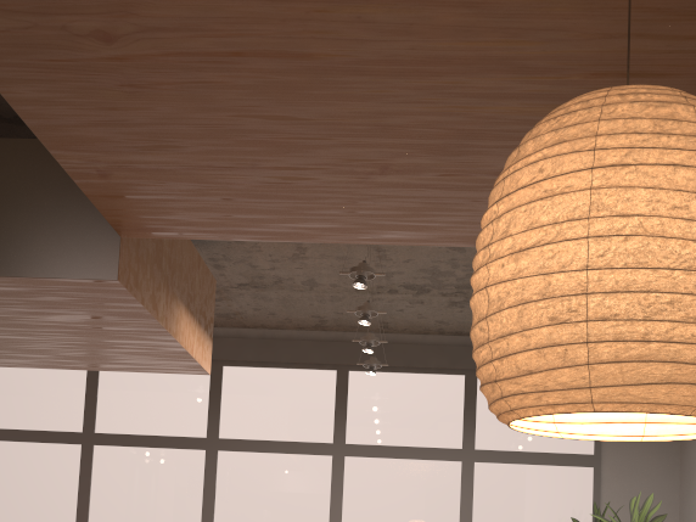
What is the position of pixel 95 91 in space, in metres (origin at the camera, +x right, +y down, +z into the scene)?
(-0.69, -0.45, 3.01)

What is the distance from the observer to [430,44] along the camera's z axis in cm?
268

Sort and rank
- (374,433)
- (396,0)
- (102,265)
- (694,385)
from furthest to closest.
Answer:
(374,433) > (102,265) > (396,0) > (694,385)

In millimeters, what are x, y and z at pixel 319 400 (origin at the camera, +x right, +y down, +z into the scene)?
(-227, 1108, 8527)

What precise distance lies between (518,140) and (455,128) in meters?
0.20

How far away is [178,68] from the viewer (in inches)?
113

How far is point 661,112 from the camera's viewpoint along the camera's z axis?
1.40 metres

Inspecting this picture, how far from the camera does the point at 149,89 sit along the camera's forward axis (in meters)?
2.98

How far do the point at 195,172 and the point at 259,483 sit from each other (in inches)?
205

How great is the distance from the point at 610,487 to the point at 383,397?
6.21 feet

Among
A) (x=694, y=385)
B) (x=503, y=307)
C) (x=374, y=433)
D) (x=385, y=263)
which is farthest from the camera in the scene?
(x=374, y=433)

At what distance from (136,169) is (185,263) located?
203 centimetres

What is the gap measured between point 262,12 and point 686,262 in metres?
1.51

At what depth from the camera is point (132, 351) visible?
5697 mm

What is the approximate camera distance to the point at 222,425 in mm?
8506

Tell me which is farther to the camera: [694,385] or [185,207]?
[185,207]

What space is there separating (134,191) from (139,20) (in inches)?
48.2

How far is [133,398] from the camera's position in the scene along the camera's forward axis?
860 centimetres

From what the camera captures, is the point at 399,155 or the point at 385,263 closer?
the point at 399,155

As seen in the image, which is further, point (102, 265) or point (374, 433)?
point (374, 433)

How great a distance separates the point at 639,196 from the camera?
1.33m

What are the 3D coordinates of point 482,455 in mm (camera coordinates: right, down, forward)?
(1058, 1516, 8345)

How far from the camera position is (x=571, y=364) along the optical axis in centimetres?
131
